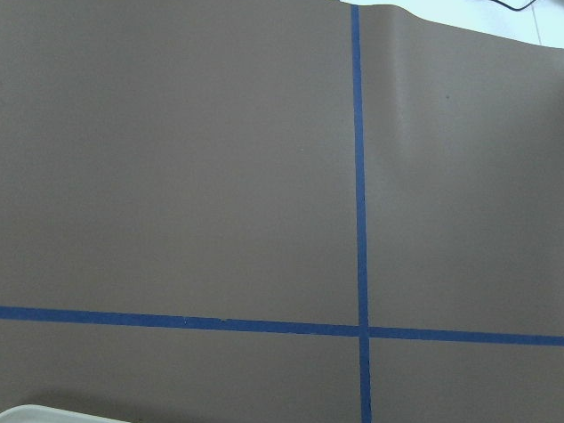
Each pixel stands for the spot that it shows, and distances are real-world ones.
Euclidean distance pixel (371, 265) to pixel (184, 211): 0.193 m
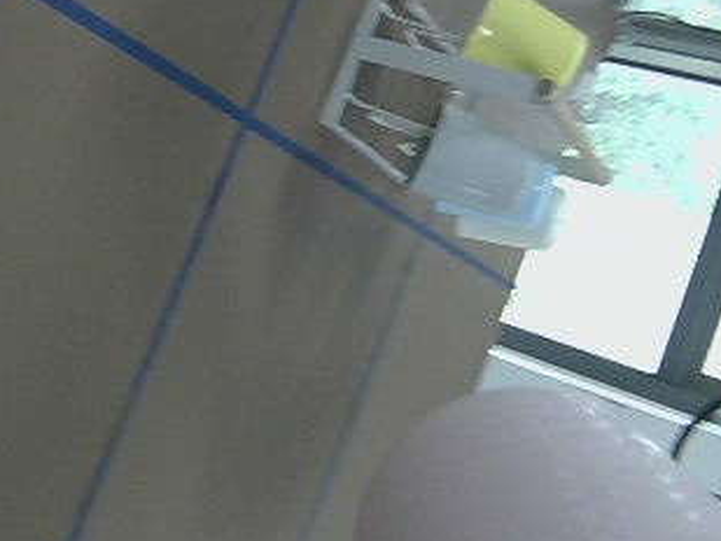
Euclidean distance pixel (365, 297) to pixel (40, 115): 0.517 m
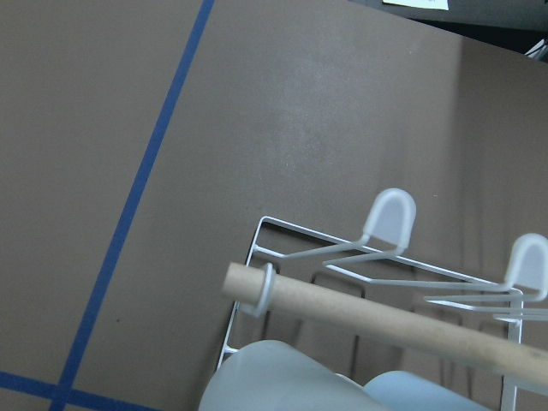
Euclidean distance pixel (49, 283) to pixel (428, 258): 0.304 m
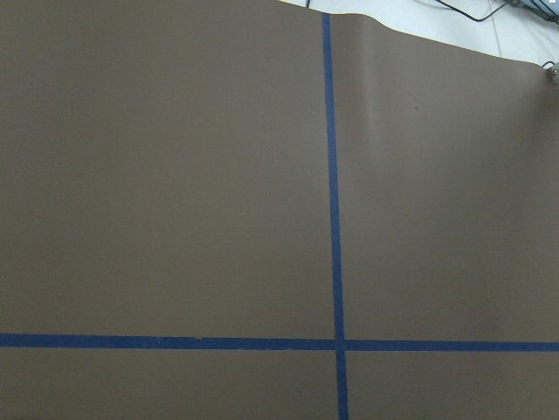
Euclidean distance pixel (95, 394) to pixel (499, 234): 0.448 m
